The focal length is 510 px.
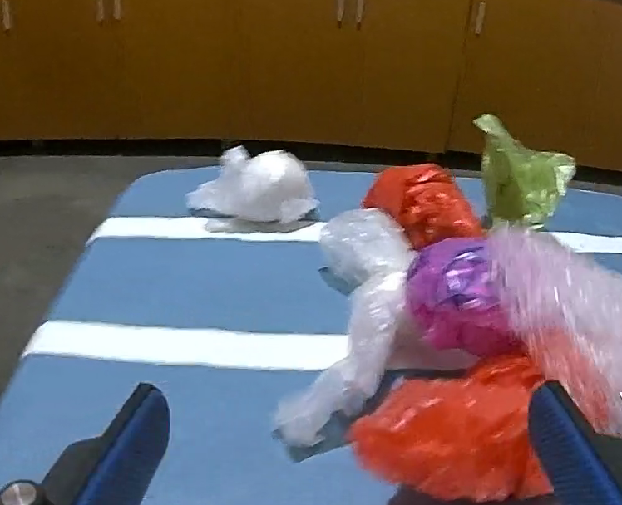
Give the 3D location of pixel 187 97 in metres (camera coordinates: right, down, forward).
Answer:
(-0.412, -0.509, 1.597)

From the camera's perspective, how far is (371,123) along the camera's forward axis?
1.654 meters

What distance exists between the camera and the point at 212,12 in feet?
4.732

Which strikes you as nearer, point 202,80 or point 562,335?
point 562,335

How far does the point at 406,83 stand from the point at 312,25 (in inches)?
14.11

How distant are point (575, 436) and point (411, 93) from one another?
163.2 cm

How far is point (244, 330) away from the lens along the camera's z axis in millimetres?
307

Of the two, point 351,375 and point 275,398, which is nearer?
point 351,375

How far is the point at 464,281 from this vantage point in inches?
8.47

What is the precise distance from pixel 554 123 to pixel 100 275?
1.706 metres

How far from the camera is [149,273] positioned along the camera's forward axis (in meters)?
0.348

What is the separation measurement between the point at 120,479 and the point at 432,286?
6.96 inches

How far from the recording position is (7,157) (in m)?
1.721

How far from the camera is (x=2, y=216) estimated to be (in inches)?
53.80

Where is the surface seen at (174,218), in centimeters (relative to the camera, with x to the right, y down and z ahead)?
(-11.3, -2.9, 41.2)

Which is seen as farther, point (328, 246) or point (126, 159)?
point (126, 159)

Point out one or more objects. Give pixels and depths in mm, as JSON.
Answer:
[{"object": "striped bench", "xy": [205, 289], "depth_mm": 337}]

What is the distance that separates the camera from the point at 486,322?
21.2cm
